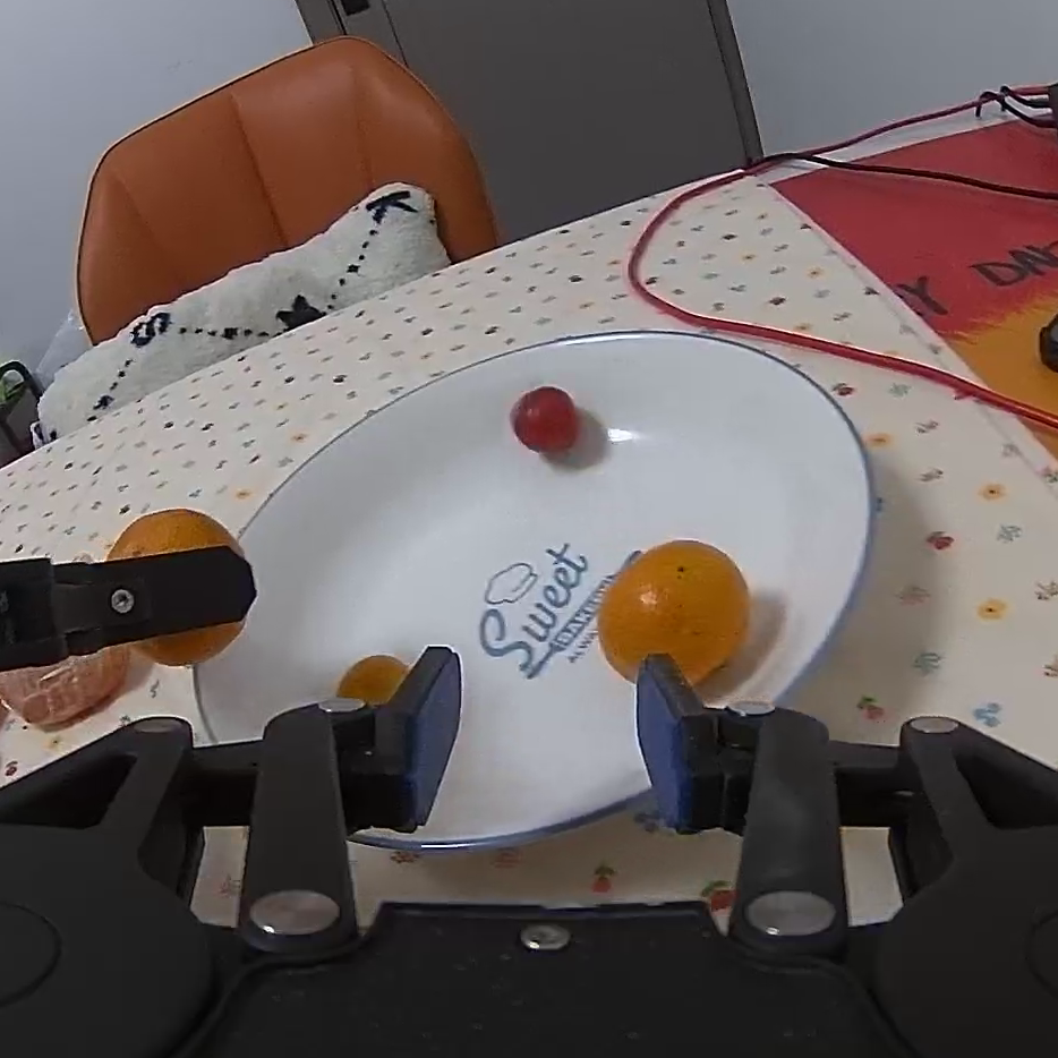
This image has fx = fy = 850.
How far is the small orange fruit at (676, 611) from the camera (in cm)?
21.1
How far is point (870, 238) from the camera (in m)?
0.401
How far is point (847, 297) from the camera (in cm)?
35.5
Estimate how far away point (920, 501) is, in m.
0.246
